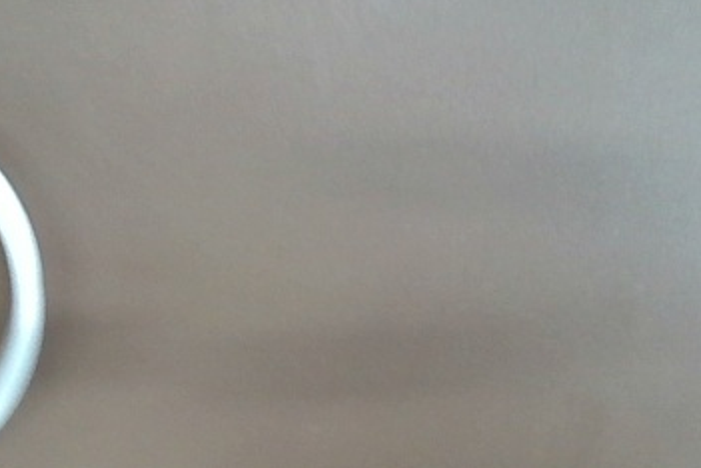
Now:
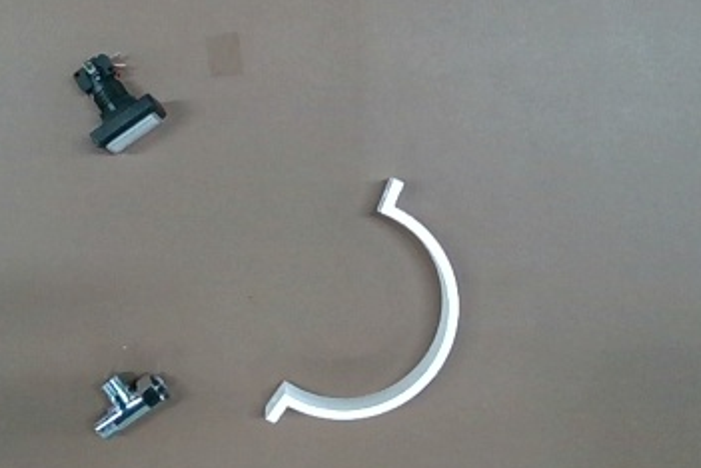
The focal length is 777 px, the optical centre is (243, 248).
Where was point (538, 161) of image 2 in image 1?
[215, 53]
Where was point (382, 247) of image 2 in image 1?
out of view
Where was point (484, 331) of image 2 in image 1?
[91, 347]
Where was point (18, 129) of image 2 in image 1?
out of view
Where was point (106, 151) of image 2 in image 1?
out of view
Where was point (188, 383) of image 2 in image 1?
out of view
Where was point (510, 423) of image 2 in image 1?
out of view
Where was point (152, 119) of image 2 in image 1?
out of view
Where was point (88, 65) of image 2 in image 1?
out of view
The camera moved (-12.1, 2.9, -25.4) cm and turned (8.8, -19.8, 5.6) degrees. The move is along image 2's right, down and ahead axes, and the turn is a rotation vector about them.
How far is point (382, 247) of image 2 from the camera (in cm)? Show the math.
In image 1: out of view, so can't triangulate
Depth ≈ 55.6 cm
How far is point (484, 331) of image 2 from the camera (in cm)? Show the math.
In image 1: (91, 347)
Lens distortion: small
Without the rotation = (91, 347) rotated by (-8.8, 19.8, -5.6) degrees = (379, 473)
Disparity in y = 473 − 331 = 142 px
Pixels from centre = 473 − 248 = 225 px
Depth = (focal length × move down − pixels from centre × move ahead) / disparity = (777 × 2.9 − 225 × (-25.4)) / 142 = (2253.3 − (-5715)) / 142 = 7968.3 / 142 = 56.1 cm
